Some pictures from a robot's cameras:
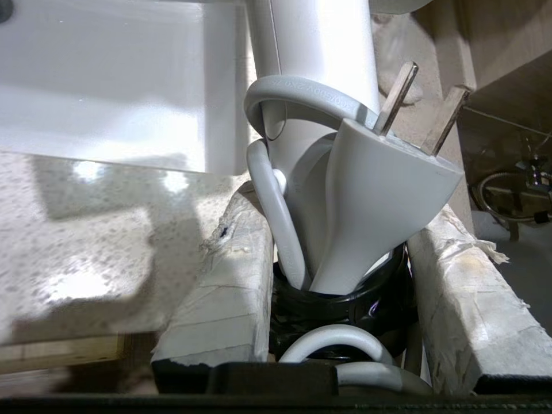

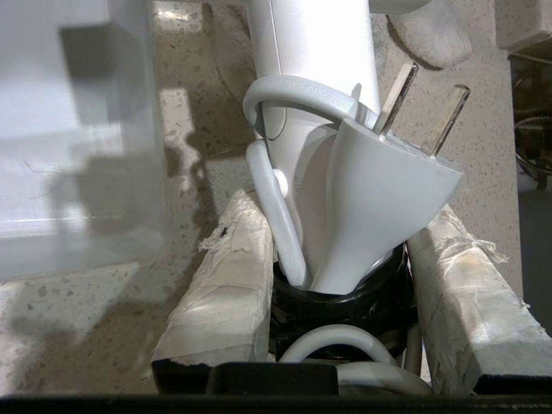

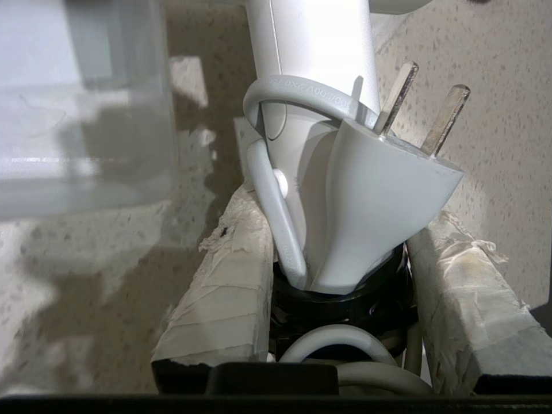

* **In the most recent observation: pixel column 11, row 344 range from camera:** 16.0 centimeters
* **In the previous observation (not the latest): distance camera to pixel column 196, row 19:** 20.1 centimeters
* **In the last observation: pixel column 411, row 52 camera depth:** 21.6 centimeters
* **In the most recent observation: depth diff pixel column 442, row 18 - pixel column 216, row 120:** 4.0 centimeters
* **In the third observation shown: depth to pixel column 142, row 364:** 18.1 centimeters
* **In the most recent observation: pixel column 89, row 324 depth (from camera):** 17.1 centimeters
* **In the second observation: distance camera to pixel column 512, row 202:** 32.3 centimeters
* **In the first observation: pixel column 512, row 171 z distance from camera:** 72.8 centimeters
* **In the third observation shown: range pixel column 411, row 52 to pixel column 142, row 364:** 22.4 centimeters
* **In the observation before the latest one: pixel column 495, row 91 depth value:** 30.6 centimeters
